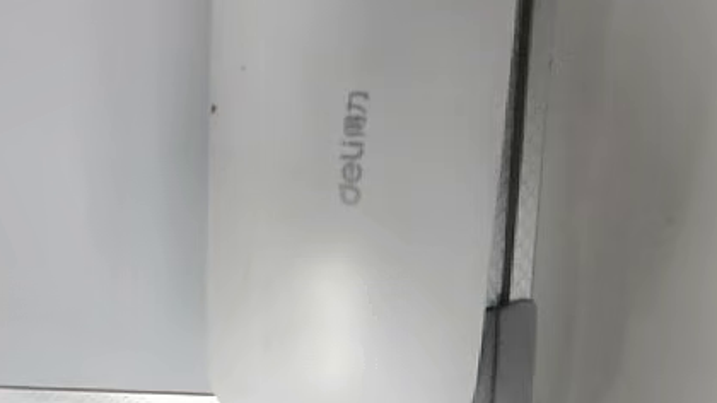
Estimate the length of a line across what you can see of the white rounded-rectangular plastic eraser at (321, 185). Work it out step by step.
Physical span ≈ 6.6 cm
Edges: (211, 183), (496, 190)
Apparent span = √((496 − 211)² + (190 − 183)²) = 285 px
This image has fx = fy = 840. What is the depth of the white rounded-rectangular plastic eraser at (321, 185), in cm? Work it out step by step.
Depth = focal length × physical span / apparent span = 840 × 6.6 / 285 = 19.5 cm
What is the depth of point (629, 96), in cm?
21.2
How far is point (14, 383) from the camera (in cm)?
23.6
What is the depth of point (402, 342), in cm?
19.8
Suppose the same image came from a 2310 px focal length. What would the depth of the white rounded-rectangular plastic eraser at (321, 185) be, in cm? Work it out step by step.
Depth = focal length × physical span / apparent span = 2310 × 6.6 / 285 = 53.5 cm
